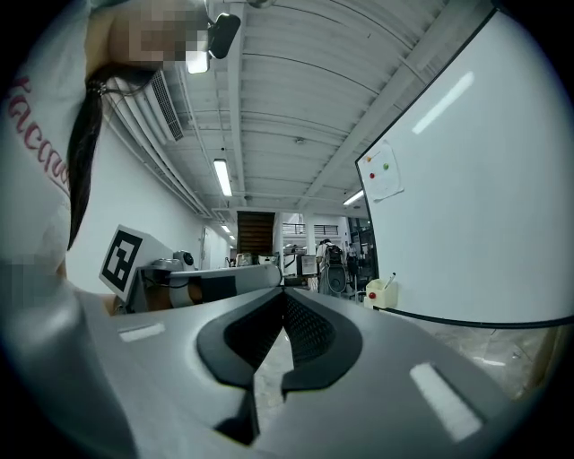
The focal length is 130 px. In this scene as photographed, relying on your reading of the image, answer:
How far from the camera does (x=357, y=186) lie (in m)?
3.127

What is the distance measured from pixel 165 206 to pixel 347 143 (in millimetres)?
3588

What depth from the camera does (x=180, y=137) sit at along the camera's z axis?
4.258 ft

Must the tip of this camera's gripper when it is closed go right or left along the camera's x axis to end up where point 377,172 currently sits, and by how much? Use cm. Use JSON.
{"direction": "right", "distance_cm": 47.9}

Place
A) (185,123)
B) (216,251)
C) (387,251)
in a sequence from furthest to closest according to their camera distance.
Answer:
1. (216,251)
2. (185,123)
3. (387,251)

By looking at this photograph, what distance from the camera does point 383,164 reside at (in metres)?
0.565

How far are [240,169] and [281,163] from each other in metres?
0.748

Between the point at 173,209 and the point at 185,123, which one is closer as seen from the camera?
the point at 185,123

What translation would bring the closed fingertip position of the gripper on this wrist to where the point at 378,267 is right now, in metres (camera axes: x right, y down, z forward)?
(0.468, 0.158, 0.493)

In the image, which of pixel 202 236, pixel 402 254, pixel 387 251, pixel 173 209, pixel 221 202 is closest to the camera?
pixel 402 254

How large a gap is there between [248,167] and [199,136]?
114.0 cm

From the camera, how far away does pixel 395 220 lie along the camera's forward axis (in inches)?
20.28

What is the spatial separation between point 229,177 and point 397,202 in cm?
235.0

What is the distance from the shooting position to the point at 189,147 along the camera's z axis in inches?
66.81

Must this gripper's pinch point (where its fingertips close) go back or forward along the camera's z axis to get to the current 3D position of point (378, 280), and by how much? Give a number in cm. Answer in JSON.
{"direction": "forward", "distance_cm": 44.8}

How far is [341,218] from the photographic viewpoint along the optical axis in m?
3.923

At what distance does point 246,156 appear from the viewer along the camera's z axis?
84.34 inches

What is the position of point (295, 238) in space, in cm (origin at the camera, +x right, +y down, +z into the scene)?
(23.2, 37.8, 399.6)

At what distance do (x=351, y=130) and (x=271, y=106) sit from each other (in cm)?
117.1

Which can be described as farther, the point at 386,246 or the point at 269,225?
the point at 269,225

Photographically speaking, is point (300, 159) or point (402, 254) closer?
point (402, 254)

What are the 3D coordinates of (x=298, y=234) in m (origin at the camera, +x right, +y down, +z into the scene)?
(0.313, 0.245, 4.010)

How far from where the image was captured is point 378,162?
0.592 m

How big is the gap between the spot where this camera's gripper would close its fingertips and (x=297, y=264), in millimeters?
3185

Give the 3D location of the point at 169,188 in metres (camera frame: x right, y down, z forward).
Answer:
(-2.539, -0.804, 2.292)

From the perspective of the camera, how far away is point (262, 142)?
1872 millimetres

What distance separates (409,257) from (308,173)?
8.450 feet
